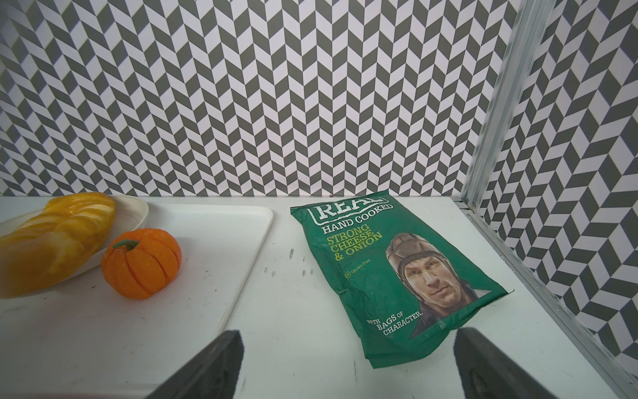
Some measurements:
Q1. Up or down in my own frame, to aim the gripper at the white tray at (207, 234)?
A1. down

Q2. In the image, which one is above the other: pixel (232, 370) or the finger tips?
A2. the finger tips

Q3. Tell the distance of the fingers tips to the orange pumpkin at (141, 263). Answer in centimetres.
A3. about 26cm

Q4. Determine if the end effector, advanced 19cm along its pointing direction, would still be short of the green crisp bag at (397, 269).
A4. nope

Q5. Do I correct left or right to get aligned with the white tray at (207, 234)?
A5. left

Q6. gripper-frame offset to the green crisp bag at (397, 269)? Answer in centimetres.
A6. right by 7cm, then down by 9cm, then forward by 14cm

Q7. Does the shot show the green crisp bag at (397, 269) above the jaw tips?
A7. yep

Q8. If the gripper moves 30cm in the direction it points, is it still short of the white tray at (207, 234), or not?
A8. nope

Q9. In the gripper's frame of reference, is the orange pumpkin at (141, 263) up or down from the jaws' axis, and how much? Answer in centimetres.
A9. down by 7cm

